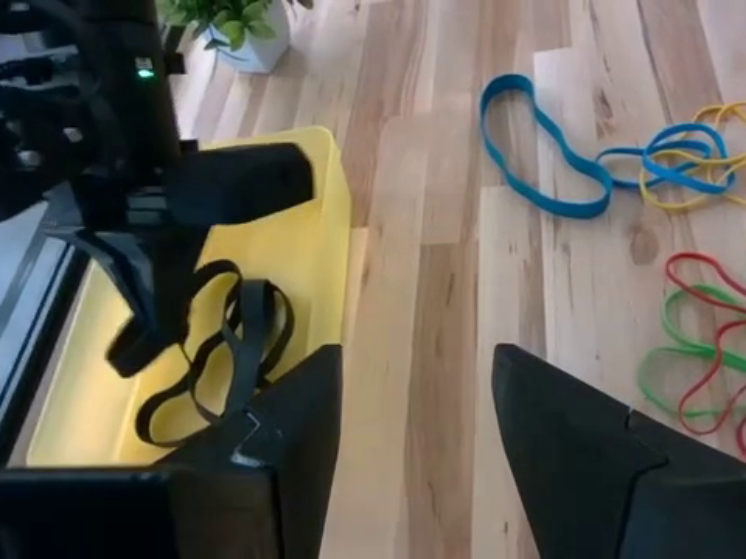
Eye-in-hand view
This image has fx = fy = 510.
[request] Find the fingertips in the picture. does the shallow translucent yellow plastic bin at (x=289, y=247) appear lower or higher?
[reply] higher
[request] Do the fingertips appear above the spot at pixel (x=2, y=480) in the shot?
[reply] yes
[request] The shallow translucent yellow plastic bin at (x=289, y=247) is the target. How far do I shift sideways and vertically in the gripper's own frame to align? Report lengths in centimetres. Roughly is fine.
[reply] left 9, then down 6
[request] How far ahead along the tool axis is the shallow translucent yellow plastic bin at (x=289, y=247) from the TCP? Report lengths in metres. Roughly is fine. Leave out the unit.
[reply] 0.31
